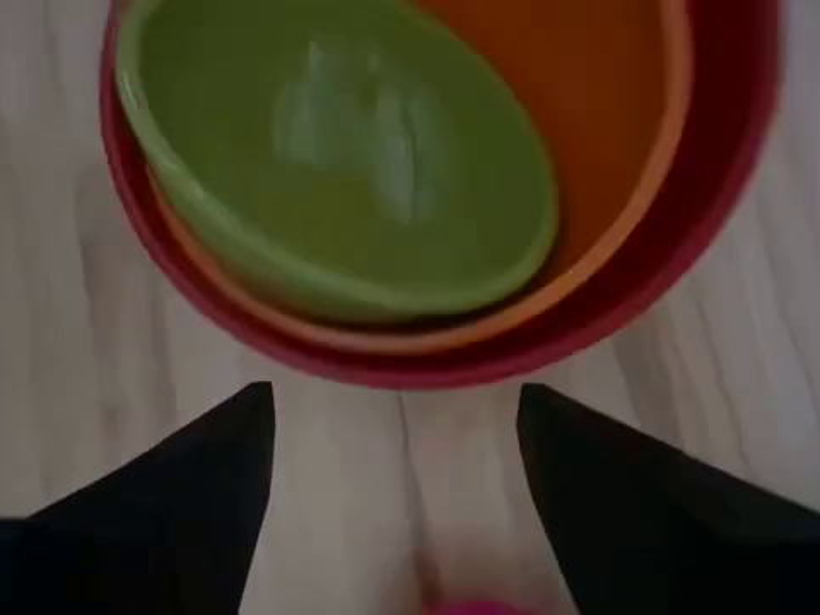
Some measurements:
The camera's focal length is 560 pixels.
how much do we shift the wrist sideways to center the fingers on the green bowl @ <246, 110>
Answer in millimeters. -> 52 mm left.
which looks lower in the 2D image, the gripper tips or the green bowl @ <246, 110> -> The gripper tips.
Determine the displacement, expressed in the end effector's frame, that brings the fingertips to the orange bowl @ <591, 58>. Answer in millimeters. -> 95 mm right / 74 mm up / 161 mm forward.
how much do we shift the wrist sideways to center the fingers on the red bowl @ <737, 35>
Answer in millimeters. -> 135 mm right.
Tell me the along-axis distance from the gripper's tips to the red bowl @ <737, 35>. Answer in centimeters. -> 13.1 cm.
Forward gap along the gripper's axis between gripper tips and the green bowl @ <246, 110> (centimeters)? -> 15.6 cm.
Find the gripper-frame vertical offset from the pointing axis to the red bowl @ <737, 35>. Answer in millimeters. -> 80 mm up.
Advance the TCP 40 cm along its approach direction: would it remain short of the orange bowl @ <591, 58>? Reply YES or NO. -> NO.
